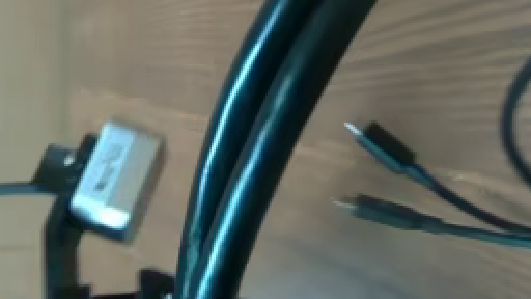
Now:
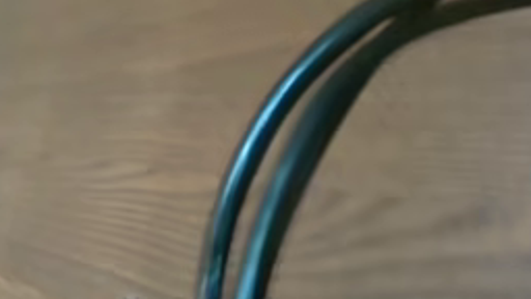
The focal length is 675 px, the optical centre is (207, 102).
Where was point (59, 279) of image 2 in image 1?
[157, 84]
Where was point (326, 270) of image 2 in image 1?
hidden
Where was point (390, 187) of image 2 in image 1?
out of view
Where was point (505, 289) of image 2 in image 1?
[467, 0]
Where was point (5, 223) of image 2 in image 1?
[109, 51]
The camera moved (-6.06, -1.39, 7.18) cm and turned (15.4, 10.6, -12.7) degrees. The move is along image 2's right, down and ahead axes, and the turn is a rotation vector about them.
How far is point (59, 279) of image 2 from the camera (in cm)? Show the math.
Same point in image 1: (157, 84)
Lens distortion: small
Corrected for the turn = (157, 84) rotated by (-15.4, -10.6, 12.7) degrees = (10, 244)
Shift in x = 10 - 59 = -49 px
Pixels from centre = 10 - 207 = -197 px
Depth = (focal length · move right - pixels from centre · move ahead) / shift = (675 · (-6.06) - (-197) · 7.18) / (-49) = (-4090.5 - (-1414.46)) / (-49) = -2676.04 / (-49) = 54.6 cm
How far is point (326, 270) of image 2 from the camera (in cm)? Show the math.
Same point in image 1: hidden, so can't triangulate
Depth ≈ 35.2 cm
